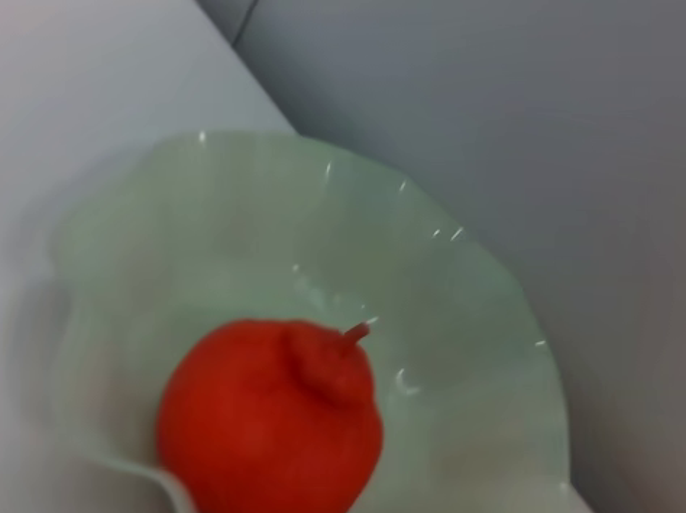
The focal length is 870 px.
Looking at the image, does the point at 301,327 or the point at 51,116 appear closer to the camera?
the point at 301,327

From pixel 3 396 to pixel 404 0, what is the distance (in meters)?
0.269

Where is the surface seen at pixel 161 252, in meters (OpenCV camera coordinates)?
(-0.074, -0.002, 0.358)

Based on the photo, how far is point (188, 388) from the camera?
30.5cm

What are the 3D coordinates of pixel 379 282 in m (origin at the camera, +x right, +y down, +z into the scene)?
(0.017, 0.012, 0.413)

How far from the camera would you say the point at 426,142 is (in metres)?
0.463

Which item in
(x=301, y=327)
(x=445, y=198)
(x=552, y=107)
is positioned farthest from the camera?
(x=445, y=198)

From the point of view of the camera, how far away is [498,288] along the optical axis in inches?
15.63

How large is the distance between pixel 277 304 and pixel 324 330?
9.2 centimetres

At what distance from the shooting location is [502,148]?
43.2 cm

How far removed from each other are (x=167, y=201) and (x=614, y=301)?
21.3cm

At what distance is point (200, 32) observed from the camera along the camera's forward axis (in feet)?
1.645

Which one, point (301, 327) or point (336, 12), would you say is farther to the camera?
point (336, 12)

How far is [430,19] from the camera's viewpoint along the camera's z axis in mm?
440

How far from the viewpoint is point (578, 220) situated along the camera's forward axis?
1.365 feet

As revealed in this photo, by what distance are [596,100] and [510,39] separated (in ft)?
0.169

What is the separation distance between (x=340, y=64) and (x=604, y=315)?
0.647 ft

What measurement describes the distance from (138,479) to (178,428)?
3.6 cm

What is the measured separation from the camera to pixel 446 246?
0.406 metres

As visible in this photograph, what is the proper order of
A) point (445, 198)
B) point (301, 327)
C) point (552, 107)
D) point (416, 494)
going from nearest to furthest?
1. point (301, 327)
2. point (416, 494)
3. point (552, 107)
4. point (445, 198)

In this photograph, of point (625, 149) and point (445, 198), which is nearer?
point (625, 149)

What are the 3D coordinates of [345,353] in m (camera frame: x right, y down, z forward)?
(0.001, 0.034, 0.306)

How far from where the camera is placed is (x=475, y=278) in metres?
0.401
